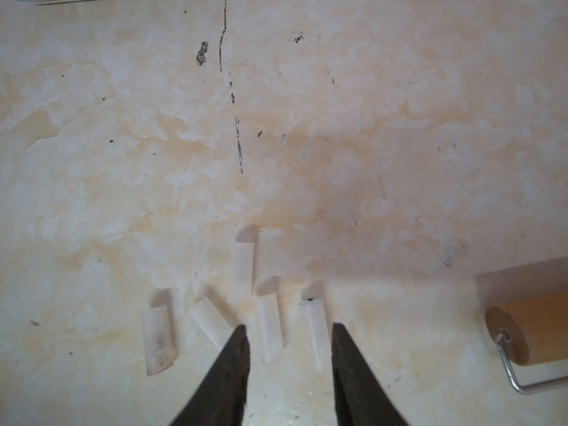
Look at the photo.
The gripper's remaining advance to be level with the wooden roller near (564, 321) is 27mm.
In this image, the wooden roller near (564, 321) sits on the gripper's right.
